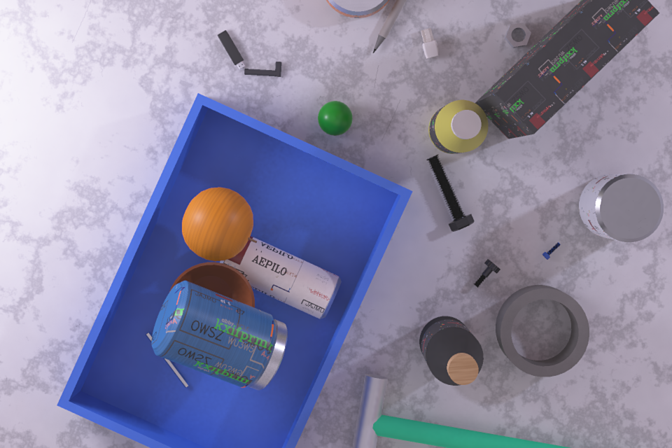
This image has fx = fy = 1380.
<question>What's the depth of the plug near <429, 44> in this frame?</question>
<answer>158 cm</answer>
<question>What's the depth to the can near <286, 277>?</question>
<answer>155 cm</answer>
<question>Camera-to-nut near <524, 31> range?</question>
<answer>158 cm</answer>
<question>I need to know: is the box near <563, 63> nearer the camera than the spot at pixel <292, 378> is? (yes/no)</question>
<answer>yes</answer>
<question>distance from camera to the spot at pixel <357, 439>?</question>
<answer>159 cm</answer>
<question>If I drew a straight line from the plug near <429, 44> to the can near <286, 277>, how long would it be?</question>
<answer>31 cm</answer>
